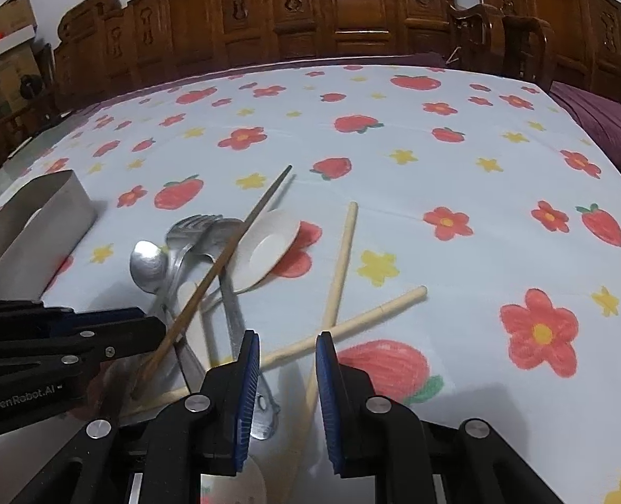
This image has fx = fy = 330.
<question>What distance separates the plastic fork at [237, 503] from the camera, in millimetres? Return JSON.</question>
<answer>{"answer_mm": 106}</answer>
<question>What distance separates the spot at [454, 383] from the camera, in millimetres? Return JSON.</question>
<answer>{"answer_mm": 135}</answer>
<question>What distance separates the crossed pale chopsticks at [340, 271] from the camera, in millimetres? Return JSON.</question>
<answer>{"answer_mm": 192}</answer>
<question>What distance separates the spot at [252, 146] from the camera, in millimetres? Return JSON.</question>
<answer>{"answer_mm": 323}</answer>
<question>What distance separates the spot at [347, 92] from the camera, in millimetres? Return JSON.</question>
<answer>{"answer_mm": 413}</answer>
